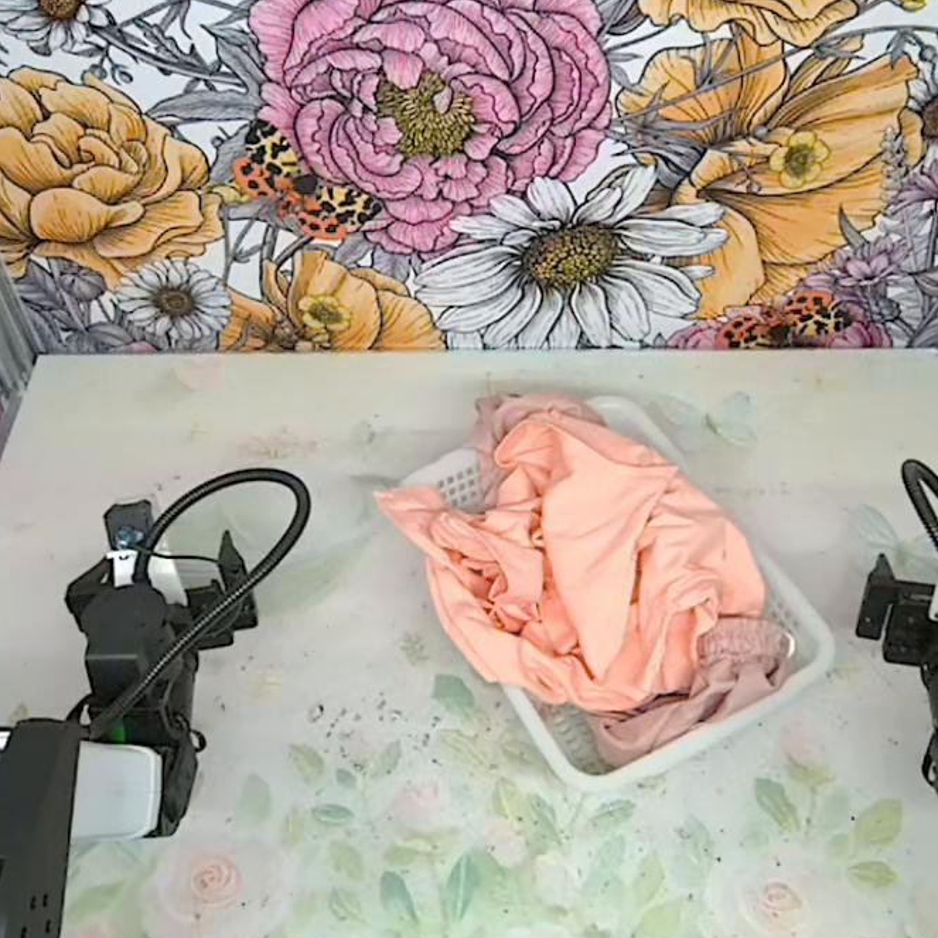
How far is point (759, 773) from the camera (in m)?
0.93
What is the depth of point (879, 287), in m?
1.22
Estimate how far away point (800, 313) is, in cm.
124.6
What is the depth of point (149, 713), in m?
0.73
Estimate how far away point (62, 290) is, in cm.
120.8
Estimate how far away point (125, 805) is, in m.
0.66
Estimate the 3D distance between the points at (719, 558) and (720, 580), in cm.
3.0
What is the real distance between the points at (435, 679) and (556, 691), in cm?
14.2
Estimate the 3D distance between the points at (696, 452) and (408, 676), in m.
0.39
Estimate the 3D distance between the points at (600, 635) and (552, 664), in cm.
4.6
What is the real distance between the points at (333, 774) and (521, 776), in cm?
16.1
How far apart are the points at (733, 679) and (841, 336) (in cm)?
58.9
